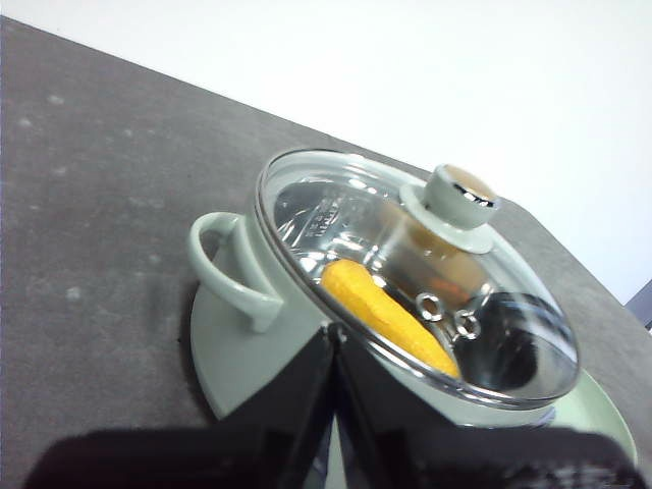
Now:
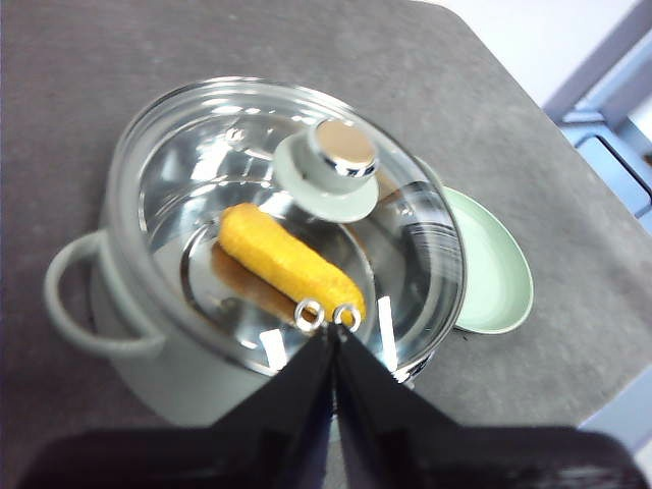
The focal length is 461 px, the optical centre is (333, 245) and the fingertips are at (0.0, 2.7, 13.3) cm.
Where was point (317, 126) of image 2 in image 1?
[445, 167]
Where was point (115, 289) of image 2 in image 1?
[246, 259]
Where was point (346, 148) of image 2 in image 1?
[472, 184]
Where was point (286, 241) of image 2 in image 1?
[385, 298]
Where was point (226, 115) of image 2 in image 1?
[348, 187]
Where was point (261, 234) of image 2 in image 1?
[362, 284]
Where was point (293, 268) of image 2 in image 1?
[390, 321]
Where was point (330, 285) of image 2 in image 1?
[426, 346]
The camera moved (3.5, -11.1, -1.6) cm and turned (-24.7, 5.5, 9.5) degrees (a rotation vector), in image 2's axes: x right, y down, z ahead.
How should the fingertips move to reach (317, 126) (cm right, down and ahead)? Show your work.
Match in image 1: (445, 167)
Lens distortion: small
With the camera's turn undone = (445, 167) rotated by (24.7, -5.5, -9.5) degrees = (381, -83)
Disparity in y = -83 - 126 = -209 px
Pixels from centre = -83 - 245 = -328 px
Depth = (focal length * move down - pixels from centre * move ahead) / disparity = (461 * (-11.1) - (-328) * (-1.6)) / (-209) = (-5117.1 - 524.8) / (-209) = -5641.9 / (-209) = 27.0 cm
Right of the camera = (x - centre x) * depth / focal length = (317 - 333) * 27.0 / 461 = -0.9 cm
Down from the camera = (y - centre y) * depth / focal length = (126 - 245) * 27.0 / 461 = -7.0 cm
From the fingertips = (right, down, depth) - fingertips = (-0.9, -7.0, 27.0) - (0.0, 2.7, 13.3) = (-0.9, -9.7, 13.7) cm
If I closed now, would that point be between the fingertips? no
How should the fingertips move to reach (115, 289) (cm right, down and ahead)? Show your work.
Match in image 1: (246, 259)
Lens distortion: small
With the camera's turn undone = (246, 259) rotated by (24.7, -5.5, -9.5) degrees = (176, 69)
Disparity in y = 69 - 289 = -220 px
Pixels from centre = 69 - 245 = -176 px
Depth = (focal length * move down - pixels from centre * move ahead) / disparity = (461 * (-11.1) - (-176) * (-1.6)) / (-220) = (-5117.1 - 281.6) / (-220) = -5398.7 / (-220) = 24.5 cm
Right of the camera = (x - centre x) * depth / focal length = (115 - 333) * 24.5 / 461 = -11.6 cm
Down from the camera = (y - centre y) * depth / focal length = (289 - 245) * 24.5 / 461 = 2.3 cm
From the fingertips = (right, down, depth) - fingertips = (-11.6, 2.3, 24.5) - (0.0, 2.7, 13.3) = (-11.6, -0.4, 11.2) cm
If I closed now, would that point be between the fingertips? no
